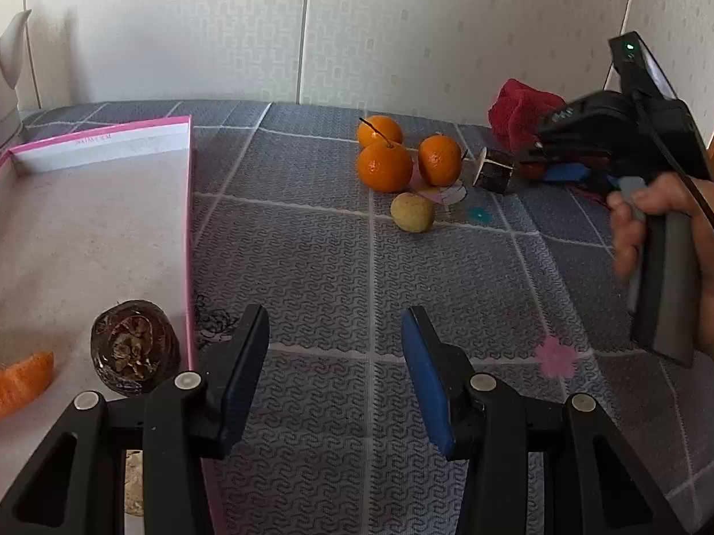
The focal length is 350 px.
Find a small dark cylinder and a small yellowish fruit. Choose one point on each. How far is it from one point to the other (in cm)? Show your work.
Small dark cylinder: pixel (494, 169), depth ≈ 25.8 cm
Small yellowish fruit: pixel (412, 212), depth ≈ 21.5 cm
Difference in the image plane ≈ 8.7 cm
Depth difference = 25.8 - 21.5 = 4.3 cm
Total distance = sqrt(difference in the image plane^2 + depth difference^2) = sqrt(8.7^2 + 4.3^2) = 9.7 cm
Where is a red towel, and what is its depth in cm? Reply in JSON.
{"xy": [520, 107], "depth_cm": 28.5}
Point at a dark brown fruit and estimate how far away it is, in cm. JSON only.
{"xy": [134, 346], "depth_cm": 11.8}
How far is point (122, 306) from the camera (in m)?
0.129
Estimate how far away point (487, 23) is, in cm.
31.8
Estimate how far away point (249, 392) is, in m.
0.083
